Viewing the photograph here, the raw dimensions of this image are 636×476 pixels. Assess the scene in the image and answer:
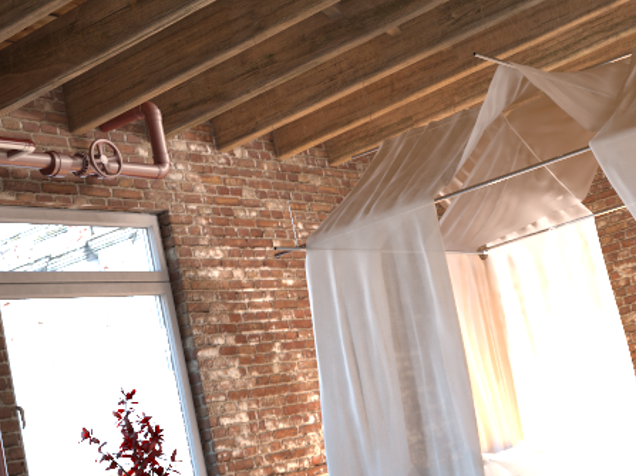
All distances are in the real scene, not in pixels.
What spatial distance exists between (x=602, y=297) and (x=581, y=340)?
0.28 m

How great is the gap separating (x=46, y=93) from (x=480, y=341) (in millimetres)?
2776

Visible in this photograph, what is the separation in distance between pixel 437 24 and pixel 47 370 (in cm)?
277

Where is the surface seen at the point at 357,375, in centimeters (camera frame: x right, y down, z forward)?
(19, 64, 588)

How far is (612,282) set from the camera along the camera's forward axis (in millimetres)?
8923

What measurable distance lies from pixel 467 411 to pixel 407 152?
1605 mm

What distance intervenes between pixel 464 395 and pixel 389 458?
1.62 feet

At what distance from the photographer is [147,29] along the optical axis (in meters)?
5.93

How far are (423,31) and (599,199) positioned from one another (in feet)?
8.35

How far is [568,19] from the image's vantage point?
23.6 feet

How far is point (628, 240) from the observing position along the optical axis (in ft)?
29.1

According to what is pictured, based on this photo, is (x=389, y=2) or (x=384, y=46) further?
(x=384, y=46)

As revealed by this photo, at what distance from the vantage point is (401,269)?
581cm

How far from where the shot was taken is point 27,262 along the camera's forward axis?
6.69 meters

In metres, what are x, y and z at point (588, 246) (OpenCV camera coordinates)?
(1.58, 0.05, 7.21)

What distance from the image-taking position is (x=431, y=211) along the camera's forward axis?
572cm

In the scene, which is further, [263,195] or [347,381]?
[263,195]

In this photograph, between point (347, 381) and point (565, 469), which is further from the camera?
point (565, 469)

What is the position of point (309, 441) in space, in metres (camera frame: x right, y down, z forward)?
(-0.04, 1.26, 7.90)

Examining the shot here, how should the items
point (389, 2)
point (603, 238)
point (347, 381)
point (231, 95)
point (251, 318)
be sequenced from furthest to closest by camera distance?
1. point (603, 238)
2. point (251, 318)
3. point (231, 95)
4. point (389, 2)
5. point (347, 381)

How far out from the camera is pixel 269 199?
827 centimetres

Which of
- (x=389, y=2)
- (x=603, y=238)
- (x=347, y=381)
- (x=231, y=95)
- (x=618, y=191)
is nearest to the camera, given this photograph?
(x=618, y=191)

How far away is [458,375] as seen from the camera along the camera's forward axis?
5.58m
